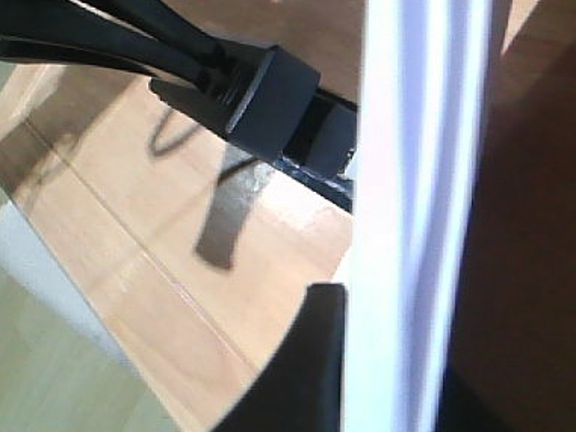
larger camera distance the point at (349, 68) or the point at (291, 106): The point at (349, 68)
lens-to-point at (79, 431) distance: 135.3 centimeters
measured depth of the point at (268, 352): 28.2 centimeters
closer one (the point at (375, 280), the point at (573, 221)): The point at (375, 280)
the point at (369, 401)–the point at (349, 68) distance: 23.2 centimeters
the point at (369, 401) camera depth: 8.5 centimeters
